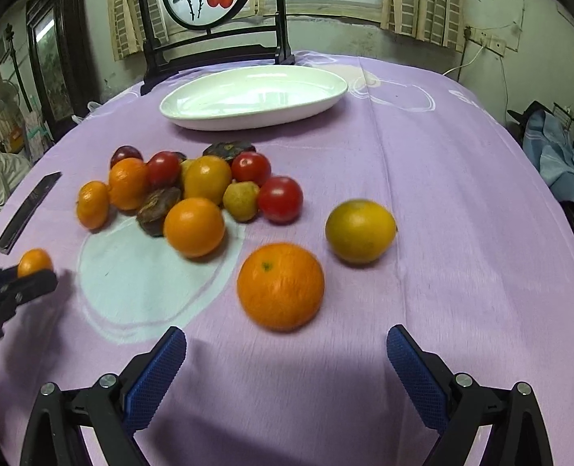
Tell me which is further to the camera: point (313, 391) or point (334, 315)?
point (334, 315)

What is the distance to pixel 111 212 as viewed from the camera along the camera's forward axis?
19.1cm

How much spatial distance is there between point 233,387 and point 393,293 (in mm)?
101

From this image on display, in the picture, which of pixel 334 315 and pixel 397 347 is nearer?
pixel 397 347

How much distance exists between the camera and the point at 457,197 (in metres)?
0.179

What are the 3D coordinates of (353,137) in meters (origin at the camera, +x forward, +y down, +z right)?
(0.243, -0.101, 0.069)

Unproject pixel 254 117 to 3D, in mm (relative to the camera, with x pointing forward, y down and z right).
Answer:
(220, -111, -31)

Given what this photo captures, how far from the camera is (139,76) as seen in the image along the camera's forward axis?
3.440 feet

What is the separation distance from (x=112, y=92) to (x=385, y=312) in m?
1.808

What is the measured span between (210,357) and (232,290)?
41mm

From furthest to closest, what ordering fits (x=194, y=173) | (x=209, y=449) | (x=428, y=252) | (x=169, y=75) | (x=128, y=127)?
(x=169, y=75) > (x=128, y=127) > (x=194, y=173) > (x=428, y=252) > (x=209, y=449)

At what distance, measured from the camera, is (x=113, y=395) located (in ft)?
0.170

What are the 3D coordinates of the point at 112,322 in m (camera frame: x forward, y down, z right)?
(0.123, 0.054, -0.112)

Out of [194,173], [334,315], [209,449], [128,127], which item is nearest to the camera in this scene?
[209,449]

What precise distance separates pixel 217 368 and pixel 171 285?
61 mm

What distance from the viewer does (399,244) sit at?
15.3 centimetres

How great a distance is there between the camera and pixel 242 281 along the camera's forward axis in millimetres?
115

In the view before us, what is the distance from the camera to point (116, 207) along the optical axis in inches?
7.65

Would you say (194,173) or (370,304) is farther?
(194,173)

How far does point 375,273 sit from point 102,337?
0.177 metres

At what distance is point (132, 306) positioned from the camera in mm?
131

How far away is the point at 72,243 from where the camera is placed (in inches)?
6.73

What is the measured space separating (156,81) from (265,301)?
0.666 metres
